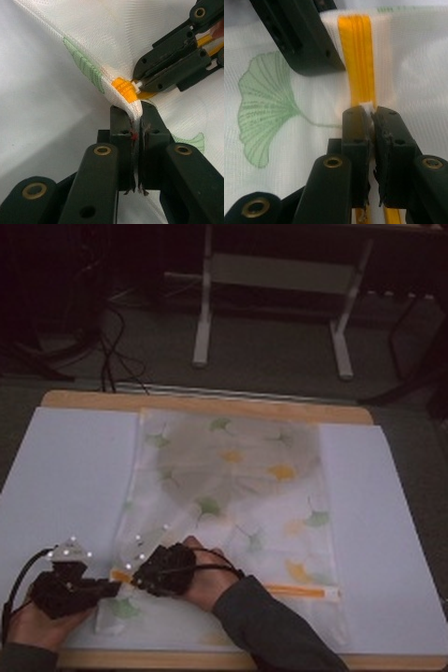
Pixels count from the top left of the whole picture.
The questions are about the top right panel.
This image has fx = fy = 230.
<question>What is the distance between the camera and point (x=226, y=9)?</question>
<answer>Depth: 14.6 cm.</answer>
<question>Which one is closer up, point (x=233, y=10) or point (x=289, y=4)?</question>
<answer>Point (x=289, y=4) is closer to the camera.</answer>
<question>How far is point (x=428, y=130) from me, looking through this camera?</question>
<answer>Its depth is about 11.5 cm.</answer>
<question>Tell me the distance between the camera and point (x=395, y=187).</question>
<answer>It's roughly 7.6 cm from the lens.</answer>
<question>What is the distance between the camera and point (x=254, y=122)?</question>
<answer>It's 13.5 cm away.</answer>
<question>distance from camera to point (x=380, y=91)?</question>
<answer>The camera is 11.9 cm from point (x=380, y=91).</answer>
<question>what is distance between point (x=289, y=4) and point (x=226, y=9)</question>
<answer>Somewhere around 6.8 cm.</answer>
